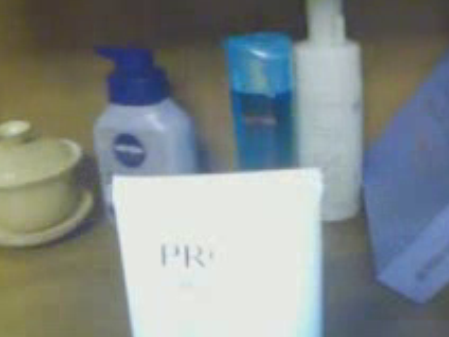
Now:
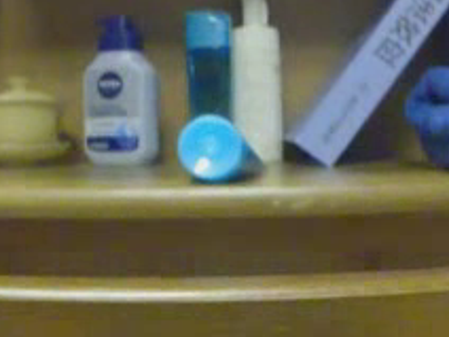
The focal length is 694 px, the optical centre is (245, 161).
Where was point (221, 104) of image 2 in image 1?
[282, 162]
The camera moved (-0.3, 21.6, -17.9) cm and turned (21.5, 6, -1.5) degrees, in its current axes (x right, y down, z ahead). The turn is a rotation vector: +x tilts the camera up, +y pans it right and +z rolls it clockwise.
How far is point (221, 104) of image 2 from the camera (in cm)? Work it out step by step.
In image 1: (282, 162)
Lens distortion: too large to triangulate
Estimated depth ≈ 58.5 cm
